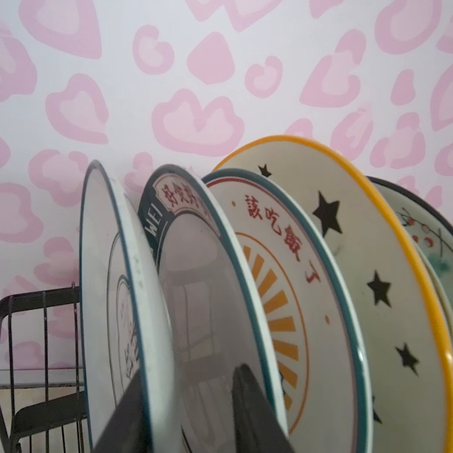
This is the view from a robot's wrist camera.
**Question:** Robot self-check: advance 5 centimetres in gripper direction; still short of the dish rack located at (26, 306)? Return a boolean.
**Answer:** True

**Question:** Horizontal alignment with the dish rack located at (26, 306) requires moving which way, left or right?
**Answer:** left

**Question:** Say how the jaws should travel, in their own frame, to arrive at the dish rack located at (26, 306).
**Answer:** 13.1 centimetres to the left, 8.3 centimetres down, 12.3 centimetres forward

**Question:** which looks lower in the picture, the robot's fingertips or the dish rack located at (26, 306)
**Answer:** The robot's fingertips

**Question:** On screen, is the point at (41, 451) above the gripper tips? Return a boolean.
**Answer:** False

